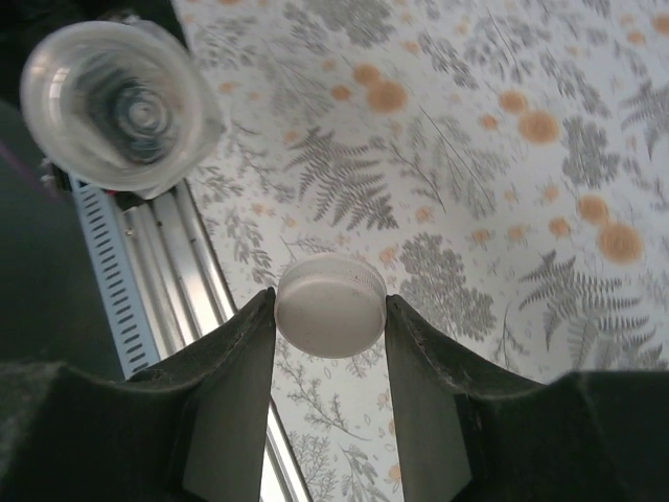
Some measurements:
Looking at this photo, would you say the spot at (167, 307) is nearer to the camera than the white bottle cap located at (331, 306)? no
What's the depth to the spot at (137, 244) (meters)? 0.466 meters
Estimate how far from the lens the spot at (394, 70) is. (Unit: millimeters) 494 millimeters
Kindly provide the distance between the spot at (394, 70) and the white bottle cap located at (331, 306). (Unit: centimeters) 43.4 centimeters
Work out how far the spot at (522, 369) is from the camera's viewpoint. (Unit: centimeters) 37.7 centimeters
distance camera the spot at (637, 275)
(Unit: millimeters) 389 millimeters
